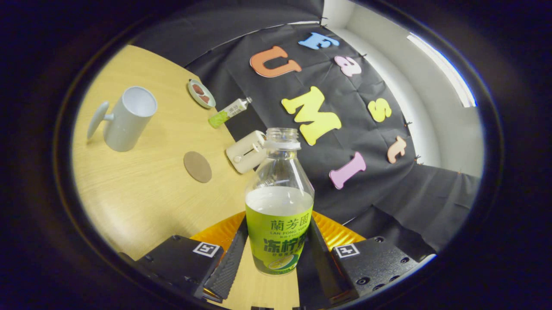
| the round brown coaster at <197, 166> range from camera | 34cm |
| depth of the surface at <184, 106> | 42cm |
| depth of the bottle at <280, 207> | 10cm |
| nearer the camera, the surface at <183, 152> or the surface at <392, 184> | the surface at <183, 152> |
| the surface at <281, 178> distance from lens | 11cm |
